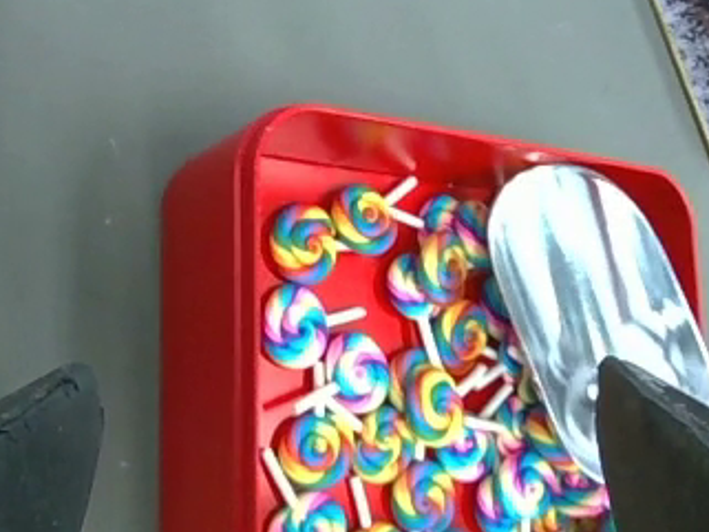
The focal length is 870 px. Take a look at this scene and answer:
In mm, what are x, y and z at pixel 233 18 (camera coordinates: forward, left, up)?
(291, 41, 83)

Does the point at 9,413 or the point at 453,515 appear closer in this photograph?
the point at 9,413

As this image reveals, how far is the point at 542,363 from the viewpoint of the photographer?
29.8cm

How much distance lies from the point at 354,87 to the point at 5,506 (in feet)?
0.76

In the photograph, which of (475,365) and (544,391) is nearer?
(544,391)

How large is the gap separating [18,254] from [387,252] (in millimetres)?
126

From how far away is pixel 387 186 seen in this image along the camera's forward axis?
311mm

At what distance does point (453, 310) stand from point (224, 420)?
0.12 metres

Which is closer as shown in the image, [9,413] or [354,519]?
[9,413]

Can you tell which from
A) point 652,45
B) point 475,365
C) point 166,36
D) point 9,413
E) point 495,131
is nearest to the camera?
point 9,413

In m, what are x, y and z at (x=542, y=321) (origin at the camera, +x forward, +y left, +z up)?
(0.298, -0.064, -0.019)

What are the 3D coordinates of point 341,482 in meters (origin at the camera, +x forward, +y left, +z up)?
(0.286, 0.005, -0.072)

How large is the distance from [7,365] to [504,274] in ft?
0.53

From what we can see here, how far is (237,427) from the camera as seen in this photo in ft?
0.71

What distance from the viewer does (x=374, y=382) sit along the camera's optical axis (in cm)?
29.3

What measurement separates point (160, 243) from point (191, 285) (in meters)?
0.03

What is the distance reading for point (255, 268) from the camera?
22.2 cm

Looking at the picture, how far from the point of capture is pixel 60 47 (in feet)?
0.84

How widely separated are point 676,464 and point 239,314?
0.13 metres

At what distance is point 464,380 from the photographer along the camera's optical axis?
1.023ft

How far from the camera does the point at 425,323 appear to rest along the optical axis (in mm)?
306

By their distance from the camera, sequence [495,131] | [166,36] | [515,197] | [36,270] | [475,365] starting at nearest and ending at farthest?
1. [36,270]
2. [166,36]
3. [515,197]
4. [475,365]
5. [495,131]

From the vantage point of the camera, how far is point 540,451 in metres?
0.32
